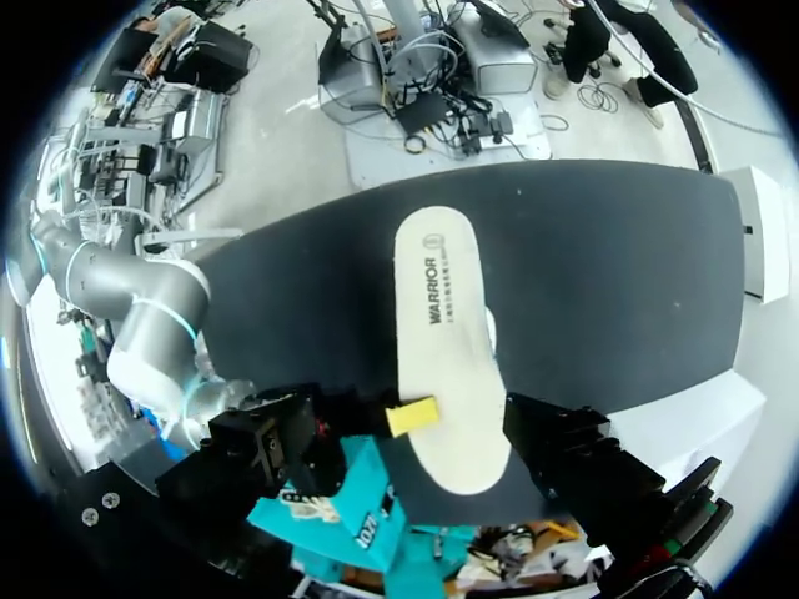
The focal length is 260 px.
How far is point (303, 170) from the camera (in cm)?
111.4
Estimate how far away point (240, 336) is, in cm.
44.8
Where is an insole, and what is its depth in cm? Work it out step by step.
Location: (450, 323)
Edges: (398, 360), (491, 343)
Apparent size = √((491 - 398)² + (360 - 343)²) = 95 px
Actual size ≈ 7.1 cm
Depth = focal length × actual size / apparent size = 260 × 7.1 / 95 = 19.4 cm
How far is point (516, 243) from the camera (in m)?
0.293
